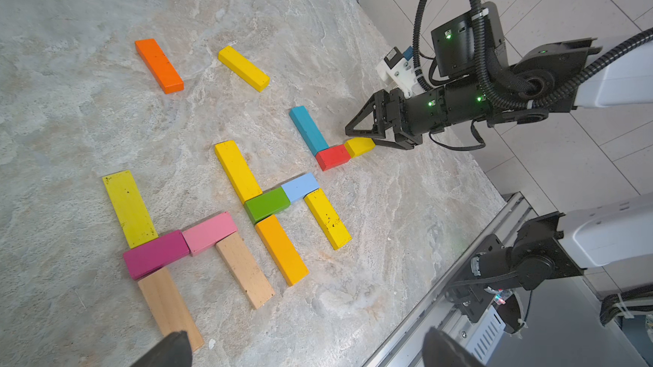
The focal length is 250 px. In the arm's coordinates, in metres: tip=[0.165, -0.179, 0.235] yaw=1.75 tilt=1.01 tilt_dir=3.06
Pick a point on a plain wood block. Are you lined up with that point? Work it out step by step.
Plain wood block: at (234, 252)
Where the gripper would land if it went straight down: (231, 339)
Gap right in the image ≈ -0.009 m
Gap up in the image ≈ 0.089 m
Image right, in the arm's axes = (cos(yaw), sin(yaw)) = (cos(1.75), sin(1.75)) = (-0.178, 0.984)
Image up, in the arm's axes = (-sin(yaw), cos(yaw)) = (-0.984, -0.178)
Move = gap right · image right + gap up · image up = -0.009 · (-0.178, 0.984) + 0.089 · (-0.984, -0.178) = (-0.086, -0.025) m
Goal = tip + move = (0.165, -0.179) + (-0.086, -0.025) = (0.079, -0.204) m
Distance to move = √((-0.086)² + (-0.025)²) = 0.090 m
Lined up (within 0.02 m)? 0.090 ≥ 0.02, so no
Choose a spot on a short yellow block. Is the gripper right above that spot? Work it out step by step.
Short yellow block: at (332, 226)
Where the gripper would land if it went straight down: (231, 339)
Gap right in the image ≈ 0.127 m
Gap up in the image ≈ 0.142 m
Image right, in the arm's axes = (cos(yaw), sin(yaw)) = (cos(1.75), sin(1.75)) = (-0.178, 0.984)
Image up, in the arm's axes = (-sin(yaw), cos(yaw)) = (-0.984, -0.178)
Move = gap right · image right + gap up · image up = 0.127 · (-0.178, 0.984) + 0.142 · (-0.984, -0.178) = (-0.162, 0.100) m
Goal = tip + move = (0.165, -0.179) + (-0.162, 0.100) = (0.003, -0.079) m
Distance to move = √((-0.162)² + 0.100²) = 0.190 m
Lined up (within 0.02 m)? 0.190 ≥ 0.02, so no
